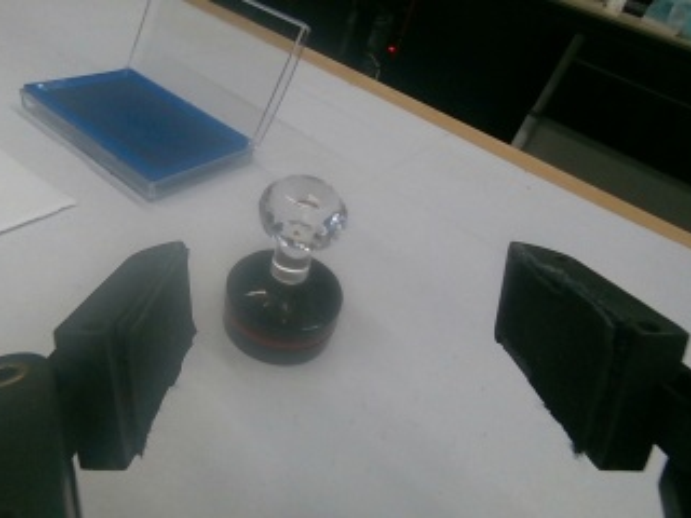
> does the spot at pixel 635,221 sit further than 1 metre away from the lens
No
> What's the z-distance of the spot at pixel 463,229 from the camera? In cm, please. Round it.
34
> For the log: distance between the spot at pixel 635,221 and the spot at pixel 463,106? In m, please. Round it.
1.47
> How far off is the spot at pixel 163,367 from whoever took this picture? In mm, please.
80
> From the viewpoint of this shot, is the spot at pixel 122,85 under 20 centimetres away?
No
